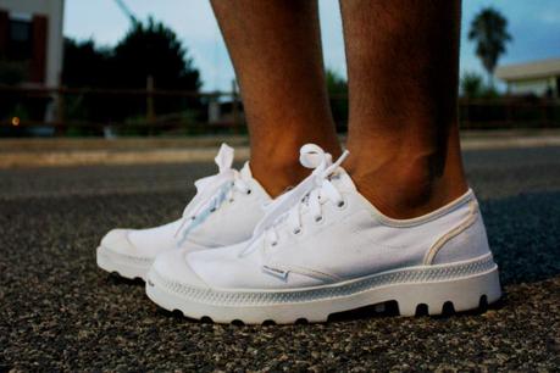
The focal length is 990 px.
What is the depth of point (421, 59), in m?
0.792
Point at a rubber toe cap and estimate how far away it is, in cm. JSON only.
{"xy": [177, 269], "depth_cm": 83.5}
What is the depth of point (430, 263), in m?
0.811
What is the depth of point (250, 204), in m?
0.930
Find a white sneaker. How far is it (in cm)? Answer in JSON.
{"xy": [334, 262], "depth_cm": 80.5}
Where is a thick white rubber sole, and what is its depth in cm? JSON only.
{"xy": [337, 295], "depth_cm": 80.5}
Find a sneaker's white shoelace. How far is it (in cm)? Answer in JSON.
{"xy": [300, 196], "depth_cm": 84.3}
